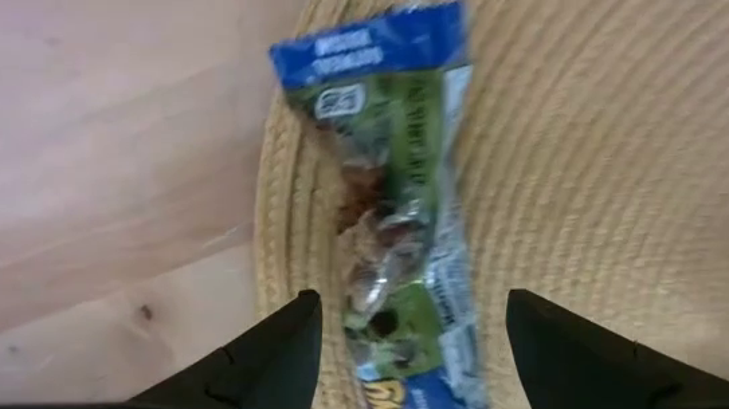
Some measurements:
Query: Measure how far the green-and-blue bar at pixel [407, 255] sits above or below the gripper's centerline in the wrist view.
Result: Up 0.6 inches.
